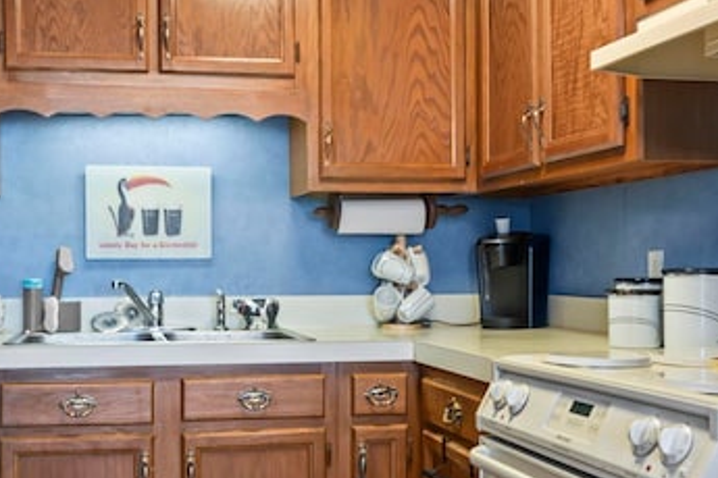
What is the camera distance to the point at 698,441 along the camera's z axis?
138cm

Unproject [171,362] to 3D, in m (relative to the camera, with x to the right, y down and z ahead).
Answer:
(-0.49, 0.32, 2.46)

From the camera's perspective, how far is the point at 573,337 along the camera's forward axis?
2.66 m

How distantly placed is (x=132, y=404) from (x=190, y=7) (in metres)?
1.19

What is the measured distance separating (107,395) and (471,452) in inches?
37.3

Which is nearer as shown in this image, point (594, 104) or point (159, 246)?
point (594, 104)

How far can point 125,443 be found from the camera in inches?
95.6

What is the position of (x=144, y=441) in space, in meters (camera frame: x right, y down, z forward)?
(-0.56, 0.53, 2.44)

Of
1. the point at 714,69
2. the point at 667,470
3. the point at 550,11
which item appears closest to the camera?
the point at 667,470

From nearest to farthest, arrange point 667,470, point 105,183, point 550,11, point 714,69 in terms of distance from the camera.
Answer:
point 667,470
point 714,69
point 550,11
point 105,183

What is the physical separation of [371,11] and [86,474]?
1604mm

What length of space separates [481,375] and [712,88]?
818 mm

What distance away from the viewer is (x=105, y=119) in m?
3.02

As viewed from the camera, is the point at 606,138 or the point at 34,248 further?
the point at 34,248

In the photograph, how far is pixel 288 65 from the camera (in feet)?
9.52

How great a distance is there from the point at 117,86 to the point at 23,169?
0.46 m

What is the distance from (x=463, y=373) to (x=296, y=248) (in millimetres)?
1075

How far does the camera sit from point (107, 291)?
9.89ft

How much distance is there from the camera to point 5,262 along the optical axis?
2947 mm

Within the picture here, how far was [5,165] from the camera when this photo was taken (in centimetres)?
297

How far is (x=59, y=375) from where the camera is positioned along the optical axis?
7.87ft

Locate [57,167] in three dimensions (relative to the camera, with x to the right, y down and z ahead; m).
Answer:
(-0.96, -0.23, 3.00)

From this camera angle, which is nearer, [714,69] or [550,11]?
[714,69]
